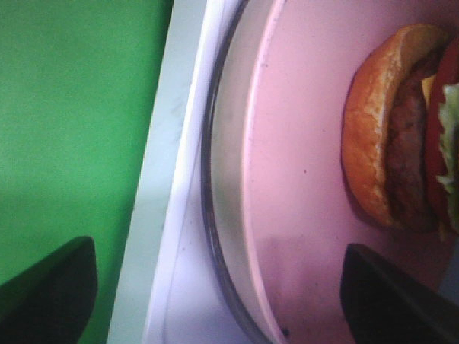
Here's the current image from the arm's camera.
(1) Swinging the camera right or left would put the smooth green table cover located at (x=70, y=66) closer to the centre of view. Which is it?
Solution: left
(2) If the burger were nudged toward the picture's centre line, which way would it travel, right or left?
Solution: left
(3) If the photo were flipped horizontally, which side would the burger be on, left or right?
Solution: left
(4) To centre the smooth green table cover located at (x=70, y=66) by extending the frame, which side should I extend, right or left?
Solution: left
